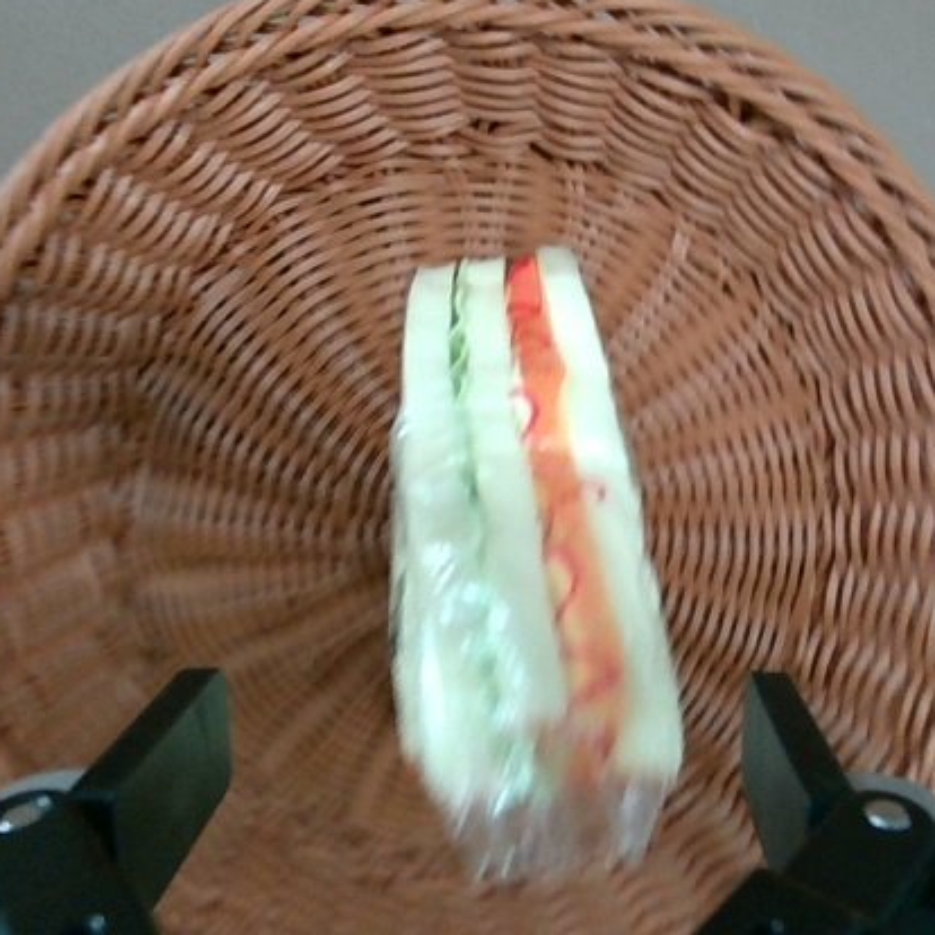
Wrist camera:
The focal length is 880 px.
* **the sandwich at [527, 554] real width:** 2 inches.
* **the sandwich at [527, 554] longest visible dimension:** 6 inches.
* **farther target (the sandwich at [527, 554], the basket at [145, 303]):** The basket.
